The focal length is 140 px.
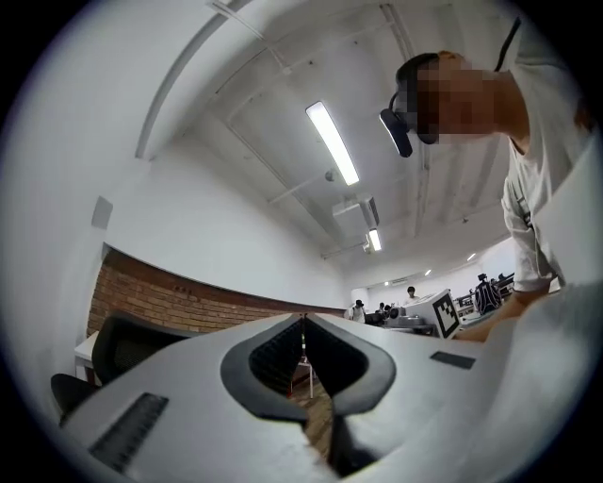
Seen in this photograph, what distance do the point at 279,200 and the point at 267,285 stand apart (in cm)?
160.0

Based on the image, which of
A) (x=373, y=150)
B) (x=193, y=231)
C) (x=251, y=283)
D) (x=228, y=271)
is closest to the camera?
(x=193, y=231)

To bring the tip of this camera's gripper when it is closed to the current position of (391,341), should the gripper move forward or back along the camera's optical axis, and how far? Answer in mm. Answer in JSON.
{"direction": "back", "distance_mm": 53}

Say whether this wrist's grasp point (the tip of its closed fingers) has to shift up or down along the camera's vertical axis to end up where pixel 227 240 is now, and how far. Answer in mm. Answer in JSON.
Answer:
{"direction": "up", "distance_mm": 77}

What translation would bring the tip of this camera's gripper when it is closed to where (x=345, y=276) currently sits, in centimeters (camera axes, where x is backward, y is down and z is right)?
(-498.8, 125.2, 157.2)

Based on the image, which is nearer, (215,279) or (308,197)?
(215,279)

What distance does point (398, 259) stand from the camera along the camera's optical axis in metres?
4.305

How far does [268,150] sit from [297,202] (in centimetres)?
109.7

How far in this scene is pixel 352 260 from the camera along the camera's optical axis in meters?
5.196

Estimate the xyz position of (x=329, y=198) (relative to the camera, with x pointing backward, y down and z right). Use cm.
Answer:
(-288.7, -91.5, 55.4)

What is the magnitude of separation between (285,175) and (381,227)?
3.153 meters

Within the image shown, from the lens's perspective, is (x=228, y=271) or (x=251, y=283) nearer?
(x=228, y=271)

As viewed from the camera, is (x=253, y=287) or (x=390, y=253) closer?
(x=253, y=287)

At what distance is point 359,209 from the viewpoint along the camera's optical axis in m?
2.396

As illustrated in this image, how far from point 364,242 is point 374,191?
126.6 cm

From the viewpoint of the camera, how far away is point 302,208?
290.8 cm

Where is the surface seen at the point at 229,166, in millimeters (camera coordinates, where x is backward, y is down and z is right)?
(-1968, -1211, -1178)

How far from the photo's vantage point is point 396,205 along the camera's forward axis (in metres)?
3.191

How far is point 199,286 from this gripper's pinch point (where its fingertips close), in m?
1.683

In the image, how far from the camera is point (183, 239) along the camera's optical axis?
1194 mm

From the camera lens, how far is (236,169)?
2042 mm

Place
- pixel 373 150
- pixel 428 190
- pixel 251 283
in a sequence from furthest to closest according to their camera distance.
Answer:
pixel 428 190 > pixel 373 150 > pixel 251 283

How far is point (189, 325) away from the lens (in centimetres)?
105.6

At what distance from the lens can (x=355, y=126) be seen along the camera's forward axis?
175.4cm

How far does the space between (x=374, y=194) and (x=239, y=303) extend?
10.799 ft

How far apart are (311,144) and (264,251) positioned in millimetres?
1835

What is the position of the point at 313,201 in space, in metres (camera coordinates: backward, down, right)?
(-2.957, -0.868, 0.220)
